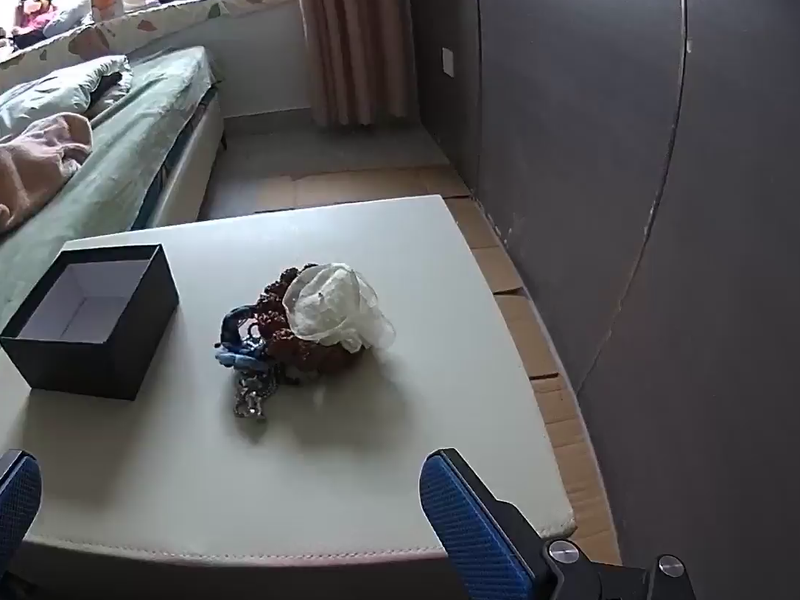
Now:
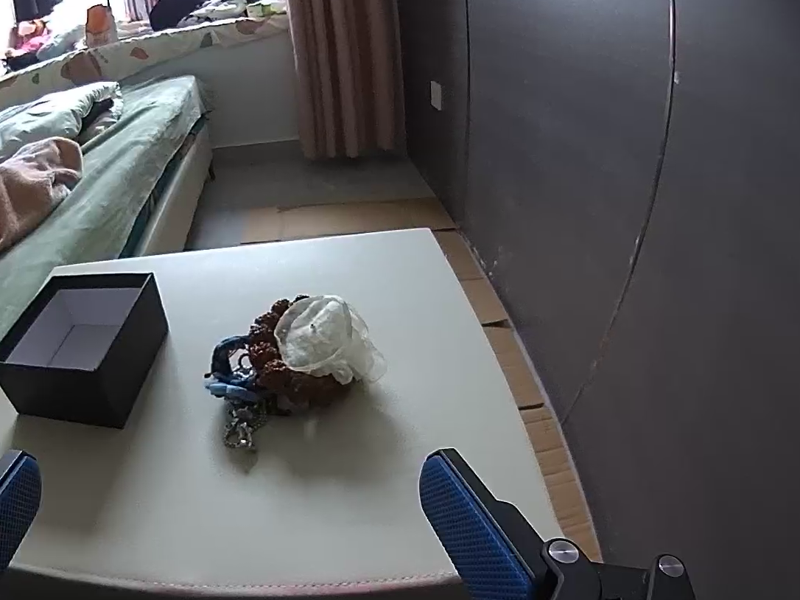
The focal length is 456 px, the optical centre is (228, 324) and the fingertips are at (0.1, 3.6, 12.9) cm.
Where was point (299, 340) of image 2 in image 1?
[307, 309]
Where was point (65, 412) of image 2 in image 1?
[76, 385]
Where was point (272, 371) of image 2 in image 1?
[280, 340]
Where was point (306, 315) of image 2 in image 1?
[313, 284]
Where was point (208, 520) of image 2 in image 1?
[217, 490]
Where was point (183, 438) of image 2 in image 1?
[192, 408]
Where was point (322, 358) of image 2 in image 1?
[330, 326]
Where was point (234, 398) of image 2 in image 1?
[243, 368]
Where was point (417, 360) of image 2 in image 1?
[427, 329]
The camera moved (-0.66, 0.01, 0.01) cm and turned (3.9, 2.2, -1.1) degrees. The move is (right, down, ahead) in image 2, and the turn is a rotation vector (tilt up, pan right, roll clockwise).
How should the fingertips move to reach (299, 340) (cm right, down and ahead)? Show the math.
Same point in image 1: (307, 309)
Lens distortion: small
Corrected for the turn = (307, 309) rotated by (-3.9, -2.2, 1.1) degrees = (289, 341)
Parallax in x = 289 - 299 = -10 px
Pixels from centre = 289 - 228 = 61 px
Depth = (focal length * move right - pixels from centre * move ahead) / parallax = (456 * (-0.66) - 61 * 0.01) / (-10) = (-300.96 - 0.61) / (-10) = -301.57 / (-10) = 30.2 cm
Right of the camera = (x - centre x) * depth / focal length = (299 - 228) * 30.2 / 456 = 4.7 cm
Down from the camera = (y - centre y) * depth / focal length = (340 - 324) * 30.2 / 456 = 1.1 cm
From the fingertips = (right, down, depth) - fingertips = (4.7, 1.1, 30.2) - (0.1, 3.6, 12.9) = (4.6, -2.5, 17.3) cm
Would the fingertips close on that exact spot? no
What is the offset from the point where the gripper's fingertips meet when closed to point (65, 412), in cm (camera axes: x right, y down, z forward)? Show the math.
Same point in image 1: (76, 385)
Lens distortion: too large to triangulate
Depth by eye ≈ 32.1 cm
Right of the camera ≈ -12.2 cm
Down from the camera ≈ 6.5 cm
From the fingertips = (right, down, depth) - fingertips = (-12.2, 6.5, 32.1) - (0.1, 3.6, 12.9) = (-12.3, 2.9, 19.2) cm
Would the fingertips close on that exact spot? no
